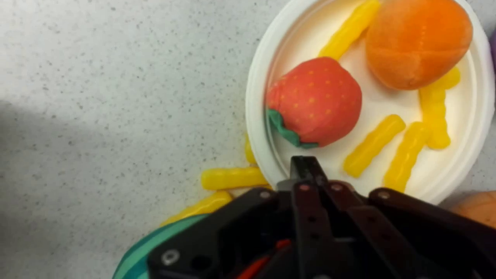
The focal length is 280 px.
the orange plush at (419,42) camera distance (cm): 15.2
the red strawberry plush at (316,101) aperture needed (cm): 5.1
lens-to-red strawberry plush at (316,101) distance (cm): 15.2
